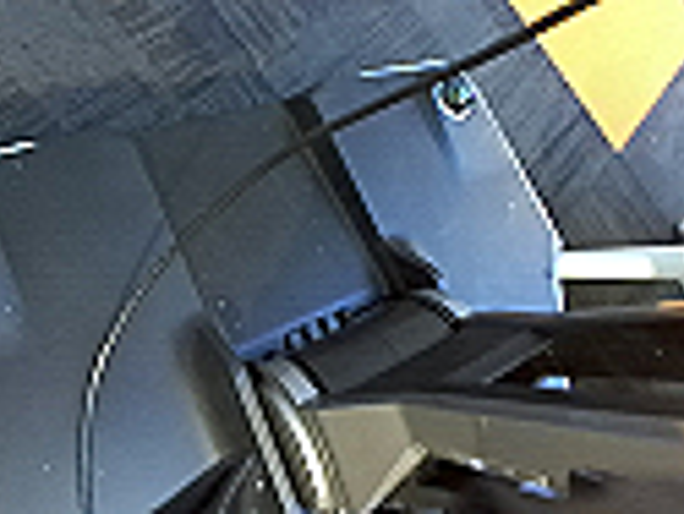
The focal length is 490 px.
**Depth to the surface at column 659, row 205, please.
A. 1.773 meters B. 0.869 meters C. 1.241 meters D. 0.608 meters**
C

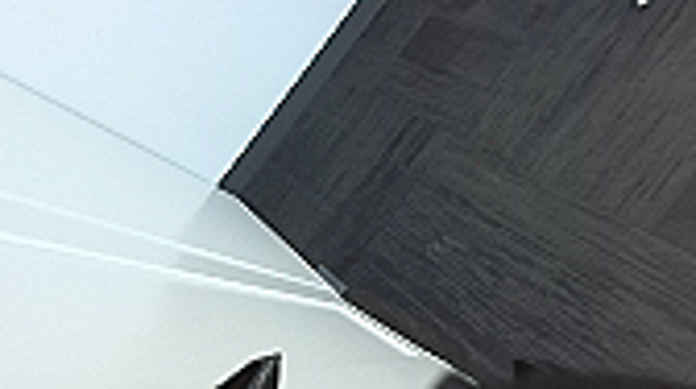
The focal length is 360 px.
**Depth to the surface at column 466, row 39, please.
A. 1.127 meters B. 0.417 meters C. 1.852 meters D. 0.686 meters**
A

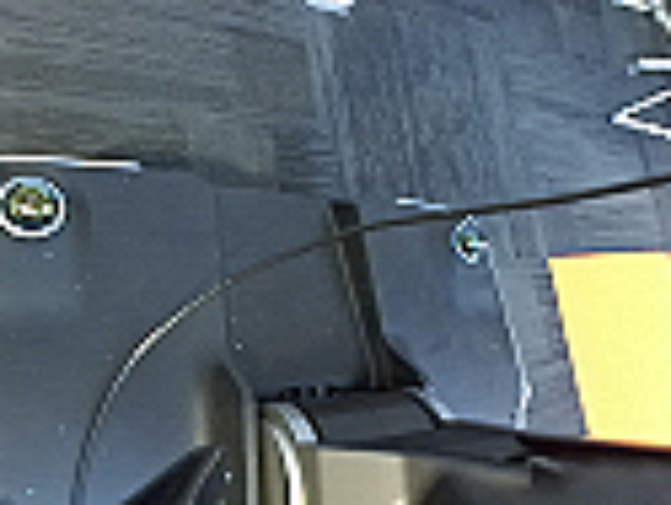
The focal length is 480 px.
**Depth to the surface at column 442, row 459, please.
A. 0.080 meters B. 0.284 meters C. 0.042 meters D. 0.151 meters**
B

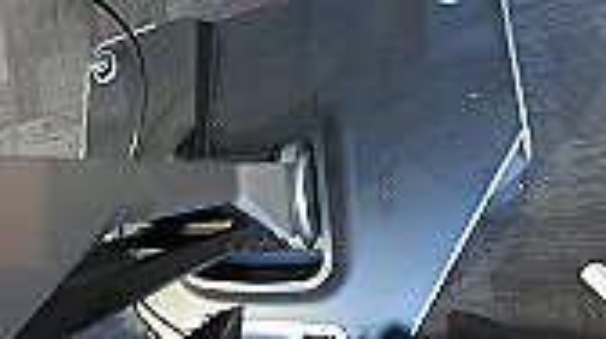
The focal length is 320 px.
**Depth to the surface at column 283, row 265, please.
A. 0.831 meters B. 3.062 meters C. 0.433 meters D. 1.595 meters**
C

